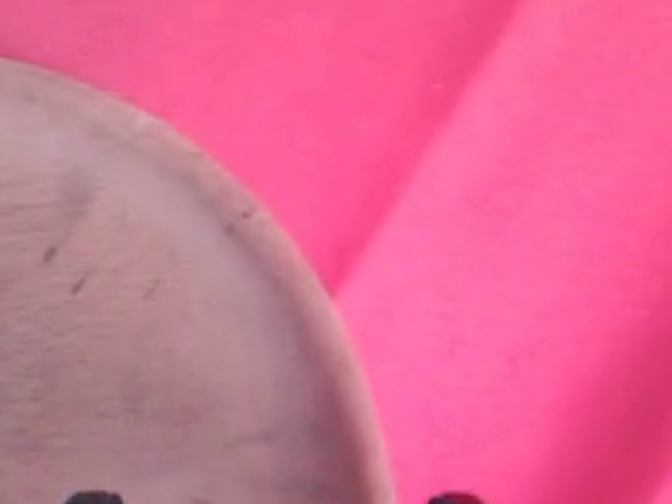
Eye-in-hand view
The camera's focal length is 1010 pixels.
distance from camera to point (210, 85) - 0.17 m
depth to point (157, 186) - 0.16 m
point (157, 186) ↔ point (210, 85) distance - 0.02 m
point (112, 301) depth from viewpoint - 0.16 m
measured distance point (107, 445) to point (596, 315) - 0.08 m
camera range to point (107, 445) - 0.15 m
